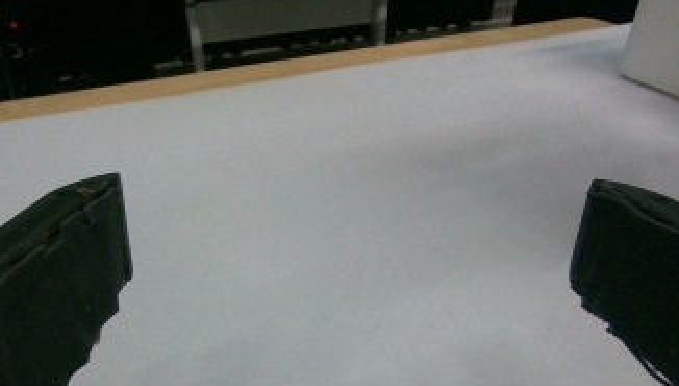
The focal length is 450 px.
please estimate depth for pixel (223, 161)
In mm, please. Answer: ~301 mm.
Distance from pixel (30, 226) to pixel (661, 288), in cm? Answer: ~10.0 cm.
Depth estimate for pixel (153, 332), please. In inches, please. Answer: ~7.5 in.
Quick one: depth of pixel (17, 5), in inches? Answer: ~63.2 in.
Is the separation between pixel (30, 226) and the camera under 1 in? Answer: No.
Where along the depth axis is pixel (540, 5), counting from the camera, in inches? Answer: ~55.4 in.
